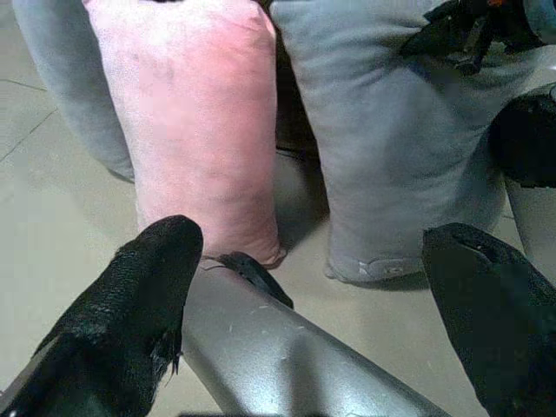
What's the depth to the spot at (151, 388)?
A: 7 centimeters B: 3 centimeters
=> A
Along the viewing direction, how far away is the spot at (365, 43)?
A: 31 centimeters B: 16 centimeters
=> A
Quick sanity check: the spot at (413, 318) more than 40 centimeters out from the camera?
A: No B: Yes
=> B
